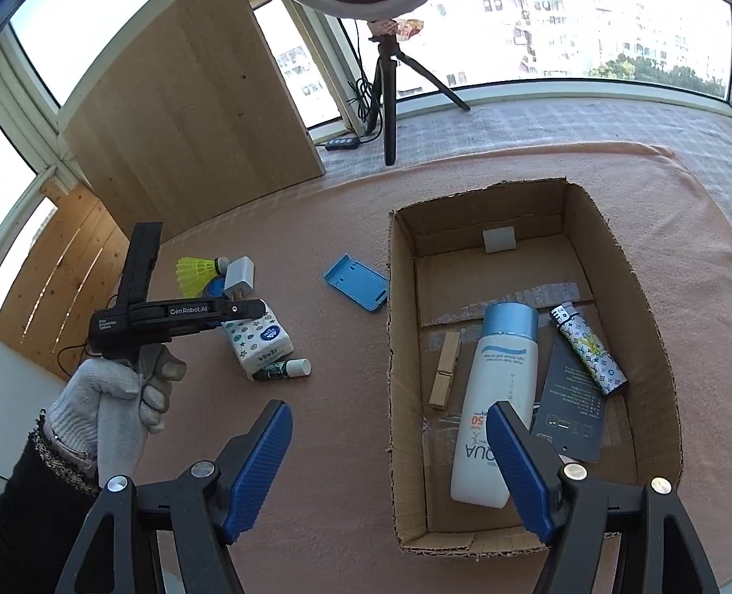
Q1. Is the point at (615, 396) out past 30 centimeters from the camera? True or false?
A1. False.

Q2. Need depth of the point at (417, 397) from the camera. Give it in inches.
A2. 8.9

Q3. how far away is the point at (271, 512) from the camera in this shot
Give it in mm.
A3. 227

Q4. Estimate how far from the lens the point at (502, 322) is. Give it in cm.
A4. 21.7

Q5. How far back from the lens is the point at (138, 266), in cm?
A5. 22.8

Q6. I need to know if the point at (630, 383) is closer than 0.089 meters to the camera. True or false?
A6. False.

